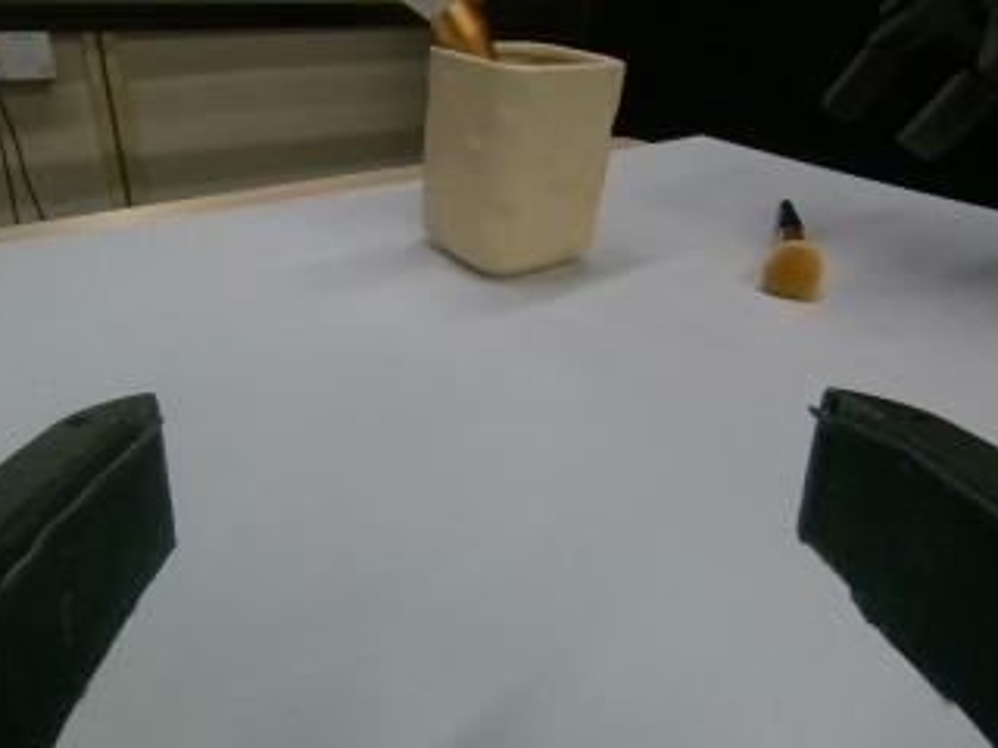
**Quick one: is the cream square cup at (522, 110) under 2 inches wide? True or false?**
False.

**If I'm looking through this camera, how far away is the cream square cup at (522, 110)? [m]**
Roughly 0.318 meters from the viewpoint.

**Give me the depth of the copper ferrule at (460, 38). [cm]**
I'd estimate 34.2 centimeters.

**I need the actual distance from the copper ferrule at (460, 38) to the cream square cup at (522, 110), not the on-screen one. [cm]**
~5.9 centimeters

